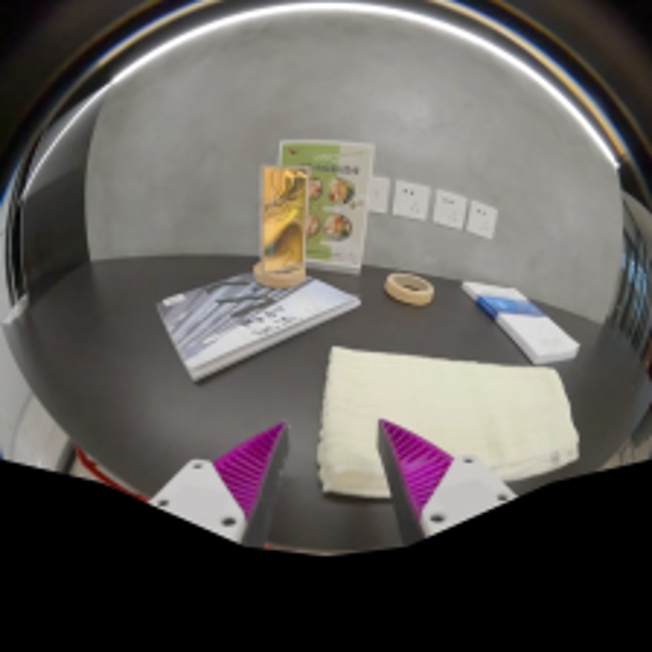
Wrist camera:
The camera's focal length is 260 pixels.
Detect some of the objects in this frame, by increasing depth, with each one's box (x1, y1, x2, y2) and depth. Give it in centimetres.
- cream folded towel: [317, 346, 579, 498], 22.0 cm
- gray book: [157, 274, 361, 381], 34.4 cm
- gold trophy: [253, 166, 309, 288], 39.2 cm
- beige tape roll: [253, 262, 306, 288], 46.2 cm
- green and white sign: [279, 140, 375, 274], 48.0 cm
- beige tape roll: [384, 274, 434, 306], 52.5 cm
- white wall socket: [370, 178, 390, 212], 53.2 cm
- white wall socket: [466, 201, 498, 239], 53.2 cm
- white wall socket: [434, 189, 469, 230], 53.6 cm
- white wall socket: [393, 180, 431, 221], 53.6 cm

